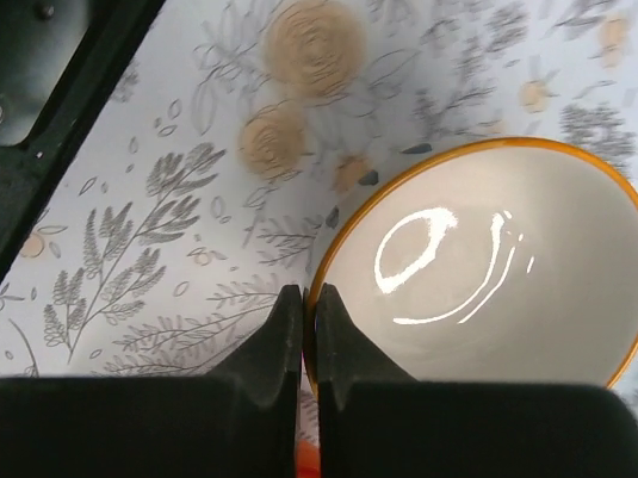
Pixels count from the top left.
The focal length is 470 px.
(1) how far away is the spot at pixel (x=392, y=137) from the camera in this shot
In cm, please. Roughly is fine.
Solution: ~21 cm.
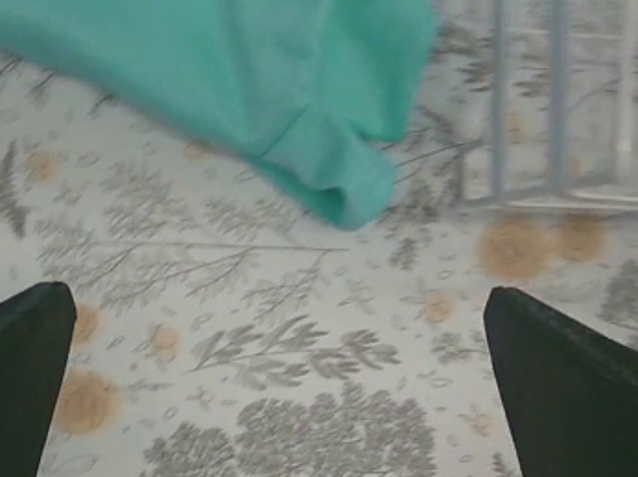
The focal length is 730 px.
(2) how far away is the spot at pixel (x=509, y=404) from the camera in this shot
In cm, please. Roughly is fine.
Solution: ~14 cm.
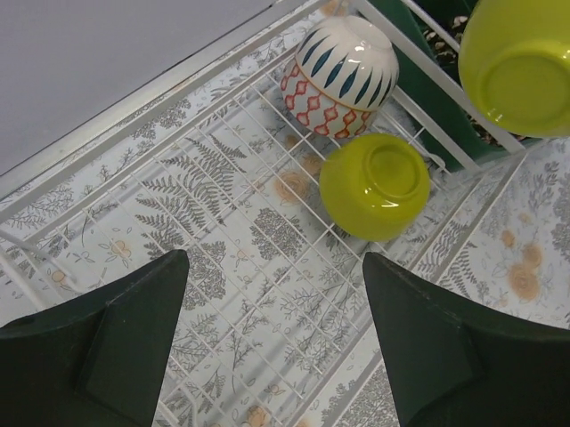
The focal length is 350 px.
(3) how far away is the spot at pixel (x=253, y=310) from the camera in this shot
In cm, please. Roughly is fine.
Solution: ~35 cm.
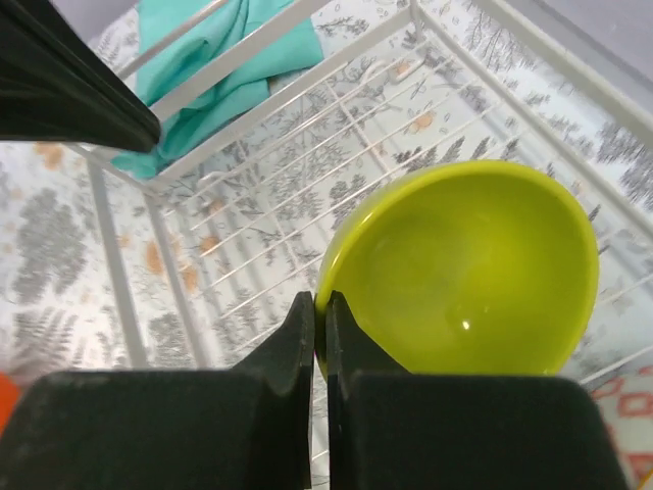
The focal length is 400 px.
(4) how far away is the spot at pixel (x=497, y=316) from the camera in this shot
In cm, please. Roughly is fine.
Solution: ~18 cm.
